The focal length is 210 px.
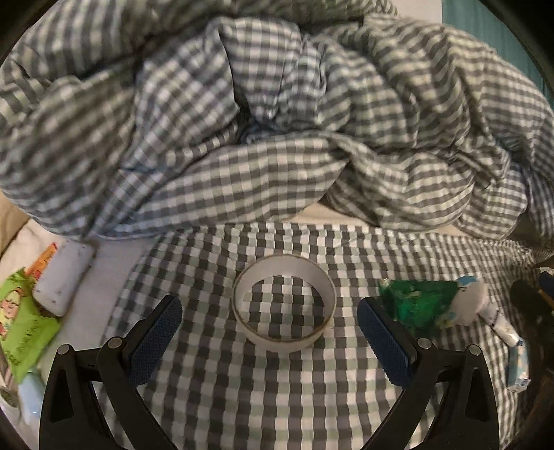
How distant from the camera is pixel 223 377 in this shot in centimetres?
13.4

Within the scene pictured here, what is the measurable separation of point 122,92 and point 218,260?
197 mm

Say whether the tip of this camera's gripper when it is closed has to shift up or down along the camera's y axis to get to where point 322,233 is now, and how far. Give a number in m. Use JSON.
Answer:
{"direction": "up", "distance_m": 0.038}

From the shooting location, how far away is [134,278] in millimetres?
173

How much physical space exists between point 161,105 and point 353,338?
0.877ft

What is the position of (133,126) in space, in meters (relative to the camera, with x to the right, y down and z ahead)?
(-0.134, -0.109, 0.160)

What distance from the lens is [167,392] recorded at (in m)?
0.12

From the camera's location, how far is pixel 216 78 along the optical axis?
0.526 ft

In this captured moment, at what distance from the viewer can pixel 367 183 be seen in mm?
209

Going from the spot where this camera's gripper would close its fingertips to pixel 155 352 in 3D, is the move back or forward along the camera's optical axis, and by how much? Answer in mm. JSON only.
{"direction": "back", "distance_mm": 55}

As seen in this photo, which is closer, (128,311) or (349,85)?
(128,311)

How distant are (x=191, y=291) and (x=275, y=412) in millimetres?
124

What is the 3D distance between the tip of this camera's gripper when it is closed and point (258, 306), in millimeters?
58

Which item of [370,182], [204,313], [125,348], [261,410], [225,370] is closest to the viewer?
[125,348]

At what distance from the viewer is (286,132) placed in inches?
9.13

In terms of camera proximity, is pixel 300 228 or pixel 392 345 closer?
pixel 392 345

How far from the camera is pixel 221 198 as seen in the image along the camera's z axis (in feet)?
0.68

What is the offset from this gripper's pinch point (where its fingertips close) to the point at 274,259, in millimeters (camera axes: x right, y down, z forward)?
(5, -15, 58)

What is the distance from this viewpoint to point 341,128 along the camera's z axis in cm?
21.5

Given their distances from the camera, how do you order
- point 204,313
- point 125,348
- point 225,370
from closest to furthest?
1. point 125,348
2. point 225,370
3. point 204,313

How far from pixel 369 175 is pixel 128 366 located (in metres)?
0.24

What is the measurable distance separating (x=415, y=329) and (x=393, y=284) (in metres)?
0.06

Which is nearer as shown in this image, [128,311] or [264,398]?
[264,398]

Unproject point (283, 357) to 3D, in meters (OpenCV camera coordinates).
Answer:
(0.012, 0.096, 0.150)

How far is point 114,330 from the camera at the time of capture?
135 mm

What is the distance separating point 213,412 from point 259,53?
31.3 cm

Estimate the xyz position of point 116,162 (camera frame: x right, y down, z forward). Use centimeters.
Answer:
(-15.0, -7.4, 16.2)
